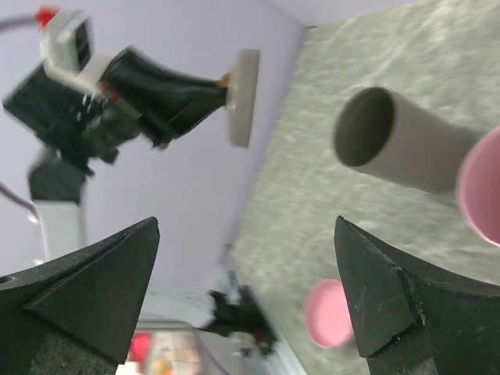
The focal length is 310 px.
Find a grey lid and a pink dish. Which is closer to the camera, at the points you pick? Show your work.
Grey lid: pixel (245, 98), depth ≈ 29.1 cm
Pink dish: pixel (328, 312), depth ≈ 55.1 cm
Comparison: 29.1 < 55.1
Answer: grey lid
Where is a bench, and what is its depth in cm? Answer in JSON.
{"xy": [375, 54], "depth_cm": 60.4}
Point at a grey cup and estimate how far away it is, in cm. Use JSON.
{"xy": [394, 144], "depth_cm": 34.5}
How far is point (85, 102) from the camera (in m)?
0.35
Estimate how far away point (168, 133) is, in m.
0.35
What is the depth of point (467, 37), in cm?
44.6
